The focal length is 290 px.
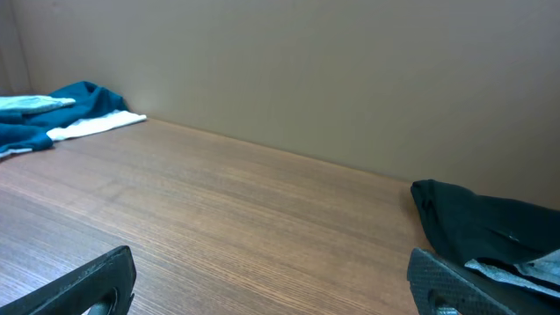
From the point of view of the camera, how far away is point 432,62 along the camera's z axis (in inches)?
19.43

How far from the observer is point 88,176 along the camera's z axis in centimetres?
47.2

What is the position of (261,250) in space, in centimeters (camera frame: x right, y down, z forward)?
(-2.4, 11.9, 36.7)

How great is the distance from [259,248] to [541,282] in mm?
317

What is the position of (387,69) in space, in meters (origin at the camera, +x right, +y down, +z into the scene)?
(0.197, -0.161, 0.523)

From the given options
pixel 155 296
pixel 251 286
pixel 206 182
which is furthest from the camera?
pixel 206 182

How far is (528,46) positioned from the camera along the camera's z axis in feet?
1.450

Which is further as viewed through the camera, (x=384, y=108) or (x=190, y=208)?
(x=384, y=108)

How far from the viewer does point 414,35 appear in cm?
48.7

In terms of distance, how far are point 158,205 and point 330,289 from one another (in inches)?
10.62

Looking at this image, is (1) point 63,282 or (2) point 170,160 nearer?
(1) point 63,282

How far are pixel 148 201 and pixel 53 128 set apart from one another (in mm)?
346

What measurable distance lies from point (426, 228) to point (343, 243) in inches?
5.74

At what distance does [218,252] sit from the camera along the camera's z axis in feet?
1.164

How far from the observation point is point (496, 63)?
46.4 cm

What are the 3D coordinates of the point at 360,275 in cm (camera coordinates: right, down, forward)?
(9.7, 14.4, 34.6)

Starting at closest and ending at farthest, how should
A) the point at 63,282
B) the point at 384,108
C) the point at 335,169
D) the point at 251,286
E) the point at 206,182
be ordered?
the point at 63,282 → the point at 251,286 → the point at 206,182 → the point at 384,108 → the point at 335,169

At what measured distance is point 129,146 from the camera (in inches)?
23.17

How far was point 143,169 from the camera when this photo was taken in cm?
51.4

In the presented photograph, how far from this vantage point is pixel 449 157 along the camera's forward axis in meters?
0.548

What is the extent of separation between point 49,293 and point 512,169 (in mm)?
662

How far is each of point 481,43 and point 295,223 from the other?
416mm

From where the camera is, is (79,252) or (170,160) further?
(170,160)
